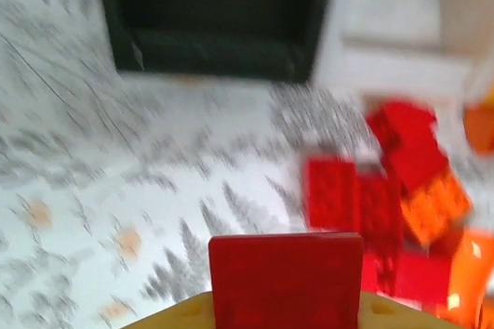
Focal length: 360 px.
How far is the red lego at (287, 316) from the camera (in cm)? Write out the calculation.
True size: about 2.7 cm
Edge pixels: (215, 316), (356, 316)
Apparent size = 356 - 215 = 141 px
Depth = focal length * true size / apparent size = 360 * 2.7 / 141 = 6.9 cm
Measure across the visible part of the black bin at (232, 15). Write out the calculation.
True size: about 11.7 cm
Edge pixels: (106, 18), (323, 18)
Apparent size = 323 - 106 = 217 px
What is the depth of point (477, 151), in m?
0.27
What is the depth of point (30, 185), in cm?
22.8
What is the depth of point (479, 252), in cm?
23.7
